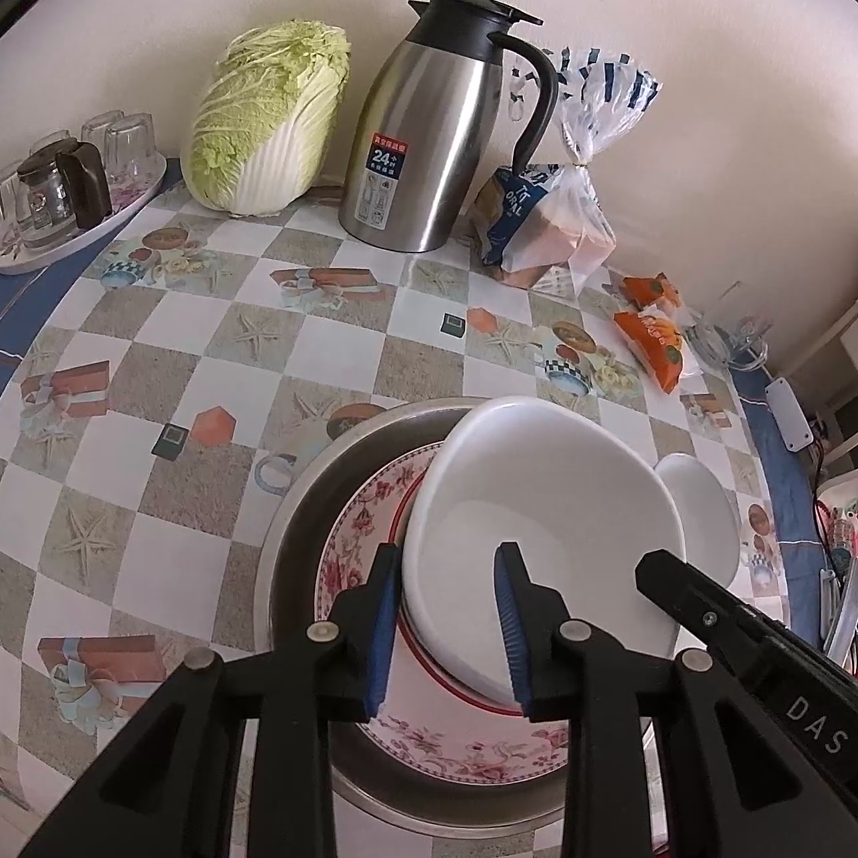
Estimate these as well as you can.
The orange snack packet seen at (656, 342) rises 1.7 inches from the table.
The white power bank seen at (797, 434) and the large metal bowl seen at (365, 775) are 27.3 inches apart.
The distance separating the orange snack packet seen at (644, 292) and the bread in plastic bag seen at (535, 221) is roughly 8.7 inches.
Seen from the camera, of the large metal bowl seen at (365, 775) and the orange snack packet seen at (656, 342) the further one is the orange snack packet.
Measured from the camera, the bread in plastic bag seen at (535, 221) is 12.7 inches away.
